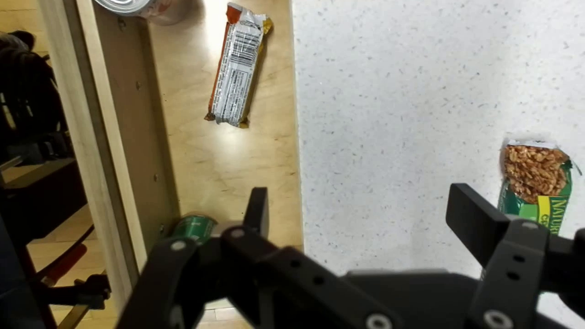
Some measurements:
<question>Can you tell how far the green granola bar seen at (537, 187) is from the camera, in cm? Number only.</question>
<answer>24.3</answer>
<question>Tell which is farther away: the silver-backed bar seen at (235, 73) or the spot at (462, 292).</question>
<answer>silver-backed bar seen at (235, 73)</answer>
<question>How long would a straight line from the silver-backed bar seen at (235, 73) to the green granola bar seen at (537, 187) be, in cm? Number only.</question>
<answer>28.4</answer>
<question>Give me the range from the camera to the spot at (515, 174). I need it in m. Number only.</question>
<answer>0.245</answer>
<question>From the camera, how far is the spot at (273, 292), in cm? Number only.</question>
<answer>9.0</answer>
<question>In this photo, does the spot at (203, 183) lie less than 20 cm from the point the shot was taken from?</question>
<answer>no</answer>
